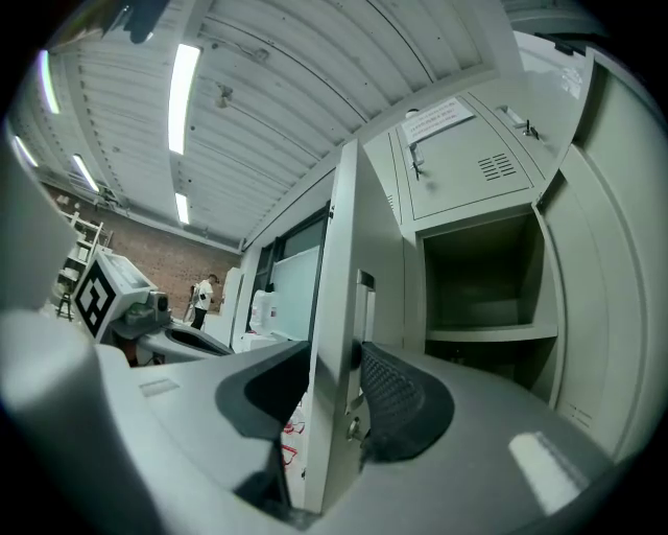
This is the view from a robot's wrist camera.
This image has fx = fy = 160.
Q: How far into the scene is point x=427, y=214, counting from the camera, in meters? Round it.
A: 0.31 meters
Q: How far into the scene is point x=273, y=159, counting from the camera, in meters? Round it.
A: 1.73 meters
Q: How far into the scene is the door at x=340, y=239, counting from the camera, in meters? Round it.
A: 0.12 meters
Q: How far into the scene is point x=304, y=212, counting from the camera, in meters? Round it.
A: 2.42 meters
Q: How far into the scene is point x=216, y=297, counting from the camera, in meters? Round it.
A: 3.75 meters
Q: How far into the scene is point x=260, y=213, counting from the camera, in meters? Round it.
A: 2.97 meters
